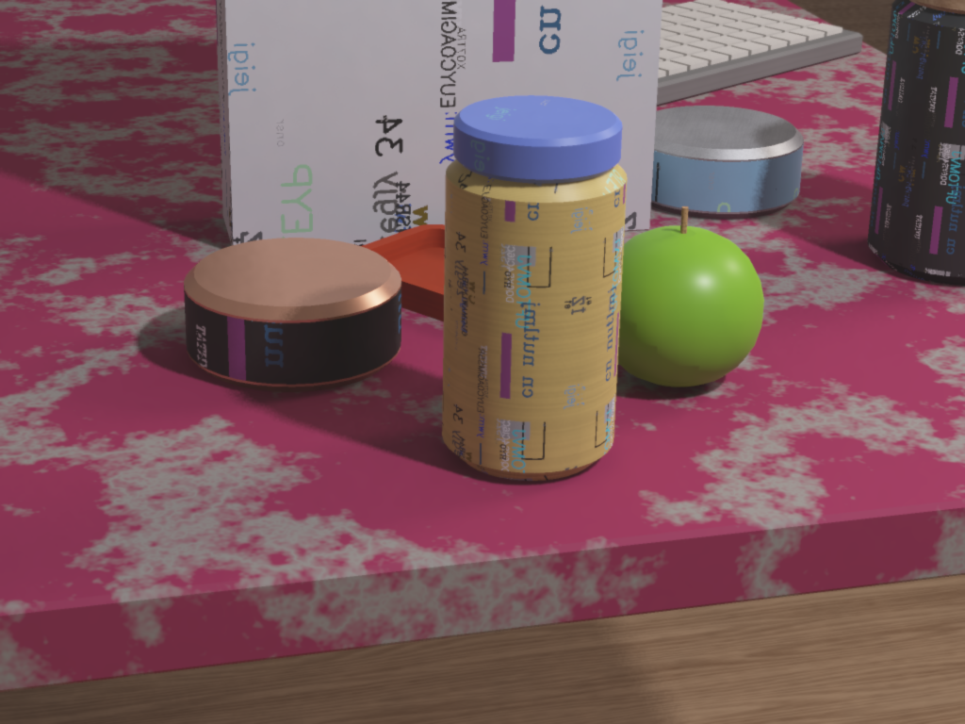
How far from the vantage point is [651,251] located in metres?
0.720

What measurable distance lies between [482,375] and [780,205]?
0.329 metres

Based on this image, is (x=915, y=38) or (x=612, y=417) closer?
(x=612, y=417)

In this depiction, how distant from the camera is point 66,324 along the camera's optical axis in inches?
31.12

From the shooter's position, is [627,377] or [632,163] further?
[632,163]

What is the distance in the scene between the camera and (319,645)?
0.615 metres

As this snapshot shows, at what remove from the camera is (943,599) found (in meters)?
1.812

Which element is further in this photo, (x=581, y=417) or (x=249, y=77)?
(x=249, y=77)

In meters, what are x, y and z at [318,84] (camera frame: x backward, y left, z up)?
(-0.850, 0.072, 0.123)

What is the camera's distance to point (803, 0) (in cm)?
418.2

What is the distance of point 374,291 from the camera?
736mm

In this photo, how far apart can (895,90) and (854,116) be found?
10.49 inches

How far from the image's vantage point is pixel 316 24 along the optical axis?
0.840 meters

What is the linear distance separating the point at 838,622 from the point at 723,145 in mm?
938

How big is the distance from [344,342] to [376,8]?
0.187m

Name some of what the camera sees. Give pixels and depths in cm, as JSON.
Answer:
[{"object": "jar", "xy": [532, 285], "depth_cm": 63.3}]

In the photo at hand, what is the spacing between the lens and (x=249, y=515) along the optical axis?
2.101ft

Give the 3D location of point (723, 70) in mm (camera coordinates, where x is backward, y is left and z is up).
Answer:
(-1144, -143, 173)
